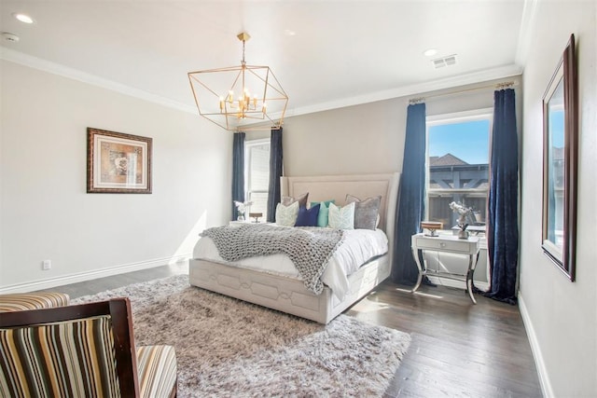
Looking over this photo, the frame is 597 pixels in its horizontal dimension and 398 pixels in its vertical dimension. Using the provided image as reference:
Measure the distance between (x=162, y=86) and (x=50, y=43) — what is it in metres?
1.34

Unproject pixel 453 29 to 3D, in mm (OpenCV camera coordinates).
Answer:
(1465, -1601, 2719)

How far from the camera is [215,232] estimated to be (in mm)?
3479

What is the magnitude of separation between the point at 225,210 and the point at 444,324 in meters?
4.52

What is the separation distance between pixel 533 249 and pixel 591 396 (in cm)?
178

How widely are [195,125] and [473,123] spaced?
4506 mm

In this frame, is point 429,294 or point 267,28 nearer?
point 267,28

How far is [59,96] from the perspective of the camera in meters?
3.63

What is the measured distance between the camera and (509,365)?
6.69 ft

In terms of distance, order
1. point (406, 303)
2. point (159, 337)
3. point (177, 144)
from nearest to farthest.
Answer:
point (159, 337) → point (406, 303) → point (177, 144)

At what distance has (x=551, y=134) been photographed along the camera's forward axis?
1826mm

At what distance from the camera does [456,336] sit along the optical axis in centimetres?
246

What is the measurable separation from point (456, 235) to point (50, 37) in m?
4.96

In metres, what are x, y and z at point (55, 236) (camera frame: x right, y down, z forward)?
(-3.06, 0.47, 3.63)

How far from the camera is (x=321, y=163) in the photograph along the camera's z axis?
5000 mm

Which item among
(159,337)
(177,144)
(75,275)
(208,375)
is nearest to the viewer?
(208,375)

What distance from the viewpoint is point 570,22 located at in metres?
1.41

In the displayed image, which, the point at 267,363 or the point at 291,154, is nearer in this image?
the point at 267,363

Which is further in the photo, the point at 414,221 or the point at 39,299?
the point at 414,221

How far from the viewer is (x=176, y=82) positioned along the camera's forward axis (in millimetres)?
4102

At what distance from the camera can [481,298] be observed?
132 inches

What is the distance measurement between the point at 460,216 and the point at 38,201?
5108 mm

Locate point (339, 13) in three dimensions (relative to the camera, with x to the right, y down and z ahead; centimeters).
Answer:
(35, -160, 249)
